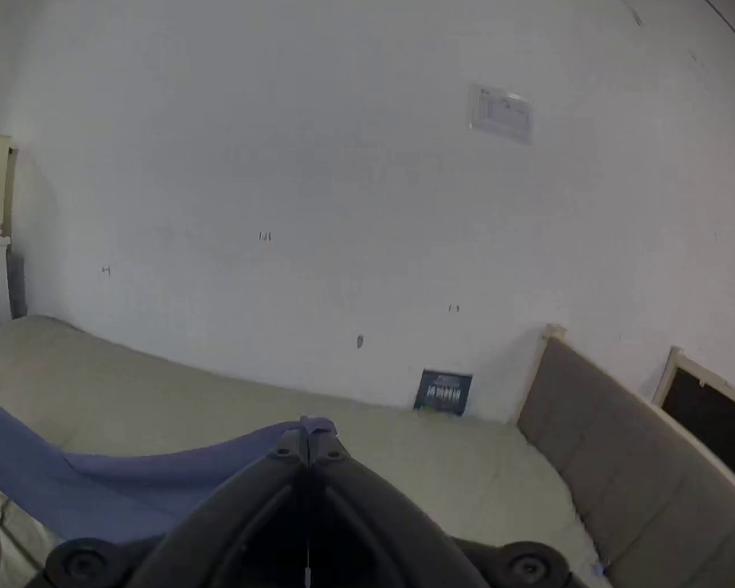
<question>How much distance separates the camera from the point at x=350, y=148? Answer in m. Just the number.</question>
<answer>0.886</answer>
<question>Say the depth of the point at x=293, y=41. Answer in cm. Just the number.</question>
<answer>80.5</answer>
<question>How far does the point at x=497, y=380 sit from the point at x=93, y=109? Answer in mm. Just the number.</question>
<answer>1823</answer>
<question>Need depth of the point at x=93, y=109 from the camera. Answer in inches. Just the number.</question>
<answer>31.7</answer>
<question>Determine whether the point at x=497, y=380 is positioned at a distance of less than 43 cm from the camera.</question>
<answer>No.</answer>
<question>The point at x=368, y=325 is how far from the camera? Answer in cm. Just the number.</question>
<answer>99.4</answer>
